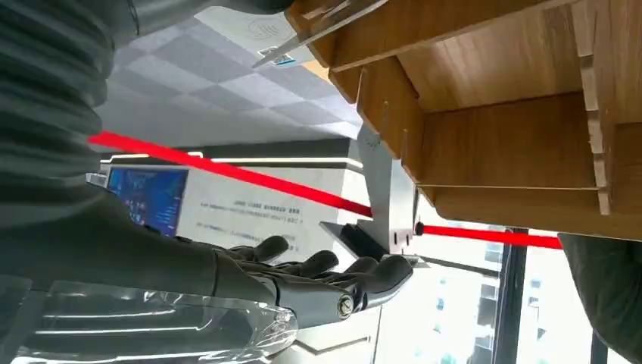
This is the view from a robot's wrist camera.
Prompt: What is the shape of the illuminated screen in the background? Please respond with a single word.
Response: Rectangular

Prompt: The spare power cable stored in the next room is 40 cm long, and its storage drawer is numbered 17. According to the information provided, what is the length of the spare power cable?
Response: The spare power cable is 40 cm long.

Prompt: What is the depth value of the tray wall located at (493,145) (m)? A rough figure will do.
Response: 0.2

Prompt: Camera distance of the point at (209,61) (m)? A rough figure will do.
Response: 2.1

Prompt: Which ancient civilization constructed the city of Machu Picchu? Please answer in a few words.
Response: The Inca civilization

Prompt: Depth reading at the point at (295,254) (m)? A rough figure will do.
Response: 3.4

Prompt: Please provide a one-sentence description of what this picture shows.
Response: A dark robotic hand extends beside a wooden structure with open compartments, with a red band, a blue screen and large windows visible in the background.

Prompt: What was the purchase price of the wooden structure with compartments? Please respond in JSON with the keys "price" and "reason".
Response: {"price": null, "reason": "The price cannot be determined from the photo."}

